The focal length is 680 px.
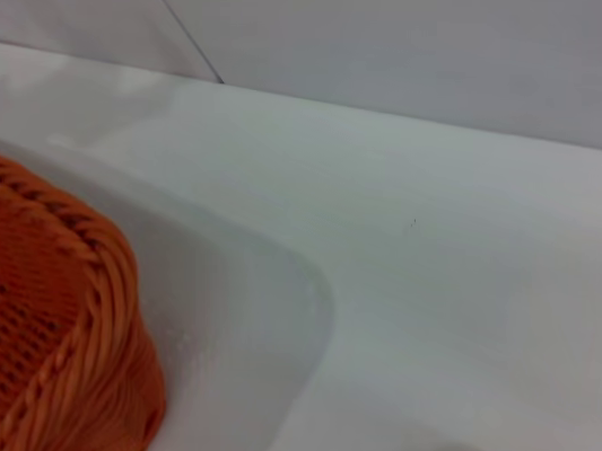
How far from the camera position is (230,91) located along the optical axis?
1.182ft

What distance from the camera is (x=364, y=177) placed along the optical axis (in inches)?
11.71

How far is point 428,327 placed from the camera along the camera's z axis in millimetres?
250

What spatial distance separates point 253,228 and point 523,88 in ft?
0.41

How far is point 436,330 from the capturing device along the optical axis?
0.813ft

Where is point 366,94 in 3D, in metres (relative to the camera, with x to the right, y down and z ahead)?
(0.029, -0.059, 0.307)

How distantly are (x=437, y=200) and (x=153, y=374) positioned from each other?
130 mm

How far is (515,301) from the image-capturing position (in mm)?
243

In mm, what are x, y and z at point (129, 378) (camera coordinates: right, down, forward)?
(-54, 48, 213)

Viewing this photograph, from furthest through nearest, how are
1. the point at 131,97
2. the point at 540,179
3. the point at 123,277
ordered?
the point at 131,97, the point at 540,179, the point at 123,277

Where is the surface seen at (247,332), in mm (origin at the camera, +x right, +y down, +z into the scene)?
(-22, 44, 277)

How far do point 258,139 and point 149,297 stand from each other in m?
0.09

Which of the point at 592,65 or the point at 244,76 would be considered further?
the point at 244,76

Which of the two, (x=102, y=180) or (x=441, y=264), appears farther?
(x=102, y=180)

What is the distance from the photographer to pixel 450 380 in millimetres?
236

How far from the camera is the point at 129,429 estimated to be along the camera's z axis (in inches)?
8.93

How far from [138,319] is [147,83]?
21.6cm

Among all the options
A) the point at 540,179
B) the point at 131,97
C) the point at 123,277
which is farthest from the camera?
the point at 131,97

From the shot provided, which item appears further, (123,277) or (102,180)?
(102,180)

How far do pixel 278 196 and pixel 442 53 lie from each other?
0.10 meters

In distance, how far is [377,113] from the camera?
31.4cm

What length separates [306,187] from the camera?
0.31 m

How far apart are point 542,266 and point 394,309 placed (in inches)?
2.17
